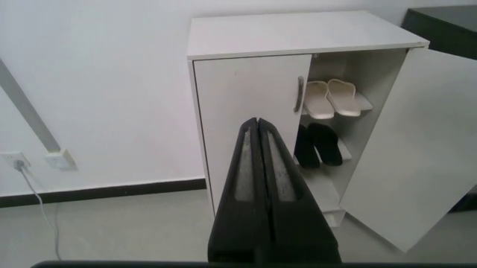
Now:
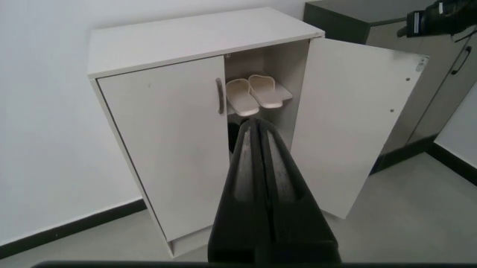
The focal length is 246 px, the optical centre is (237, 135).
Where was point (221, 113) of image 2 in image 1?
[296, 111]
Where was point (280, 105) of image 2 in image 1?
[357, 114]
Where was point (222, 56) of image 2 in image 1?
[310, 55]
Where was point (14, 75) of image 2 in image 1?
[124, 51]
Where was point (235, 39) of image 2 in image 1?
[326, 39]
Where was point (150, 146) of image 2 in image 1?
[224, 130]
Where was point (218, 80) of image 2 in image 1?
[300, 78]
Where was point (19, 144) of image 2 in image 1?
[115, 109]
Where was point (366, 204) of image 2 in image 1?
[434, 244]
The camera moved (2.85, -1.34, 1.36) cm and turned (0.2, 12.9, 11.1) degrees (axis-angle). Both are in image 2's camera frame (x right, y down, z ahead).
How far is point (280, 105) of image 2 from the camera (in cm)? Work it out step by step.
In image 1: (357, 114)
Lens distortion: small
Corrected for the turn = (357, 114) rotated by (-0.2, -12.9, -11.1) degrees = (289, 101)
Disparity in x = 289 - 280 = 9 px, too small to triangulate
Estimated depth ≈ 62.7 cm
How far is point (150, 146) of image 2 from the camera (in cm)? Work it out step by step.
In image 1: (224, 130)
Lens distortion: small
Corrected for the turn = (224, 130) rotated by (-0.2, -12.9, -11.1) degrees = (166, 139)
Disparity in x = 166 - 150 = 16 px
Pixels from centre = 166 - 237 = -71 px
Depth = (focal length · move right - pixels from centre · move ahead) / disparity = (246 · 2.85 - (-71) · 1.36) / 16 = (701.1 - (-96.56)) / 16 = 797.66 / 16 = 49.9 cm
